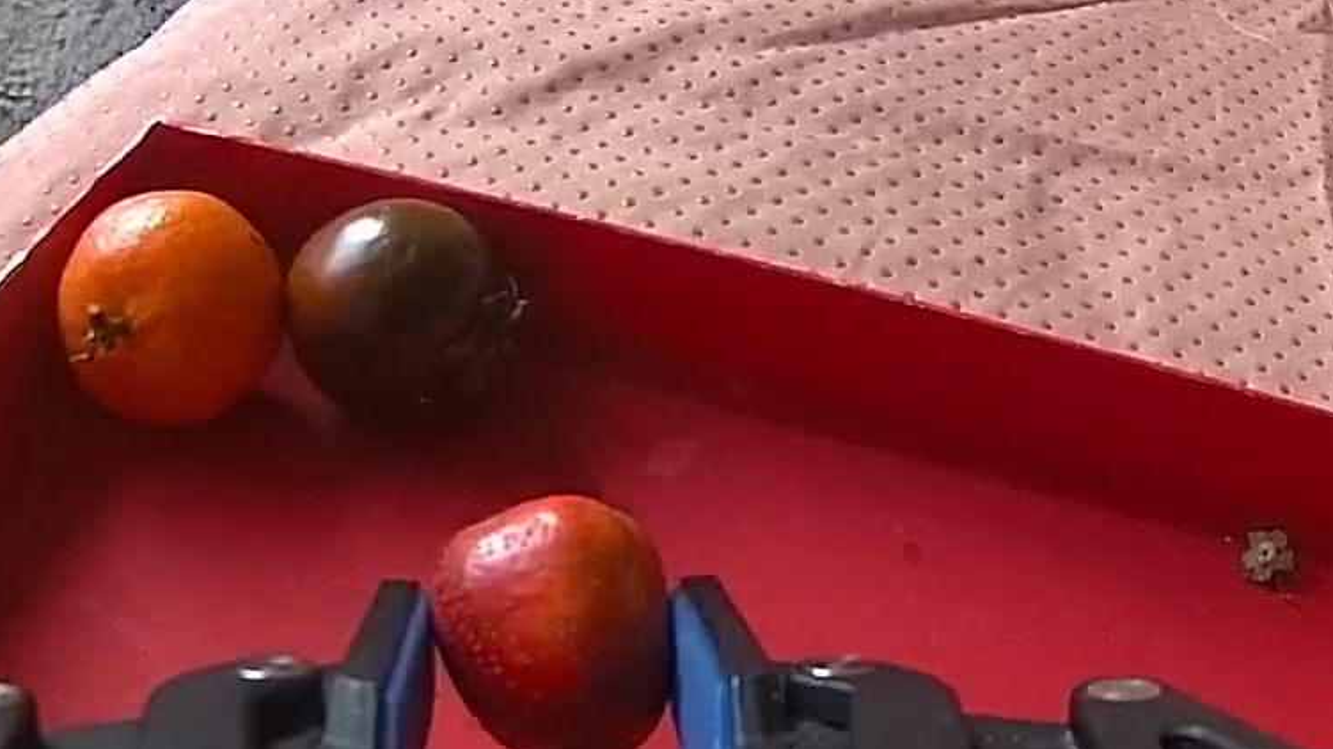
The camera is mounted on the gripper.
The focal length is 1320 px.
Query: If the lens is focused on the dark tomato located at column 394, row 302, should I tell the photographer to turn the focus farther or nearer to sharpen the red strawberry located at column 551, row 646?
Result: Nearer.
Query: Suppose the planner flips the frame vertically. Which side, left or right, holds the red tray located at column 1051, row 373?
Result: Right.
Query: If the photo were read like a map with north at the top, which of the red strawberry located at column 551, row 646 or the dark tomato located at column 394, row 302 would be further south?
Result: The red strawberry.
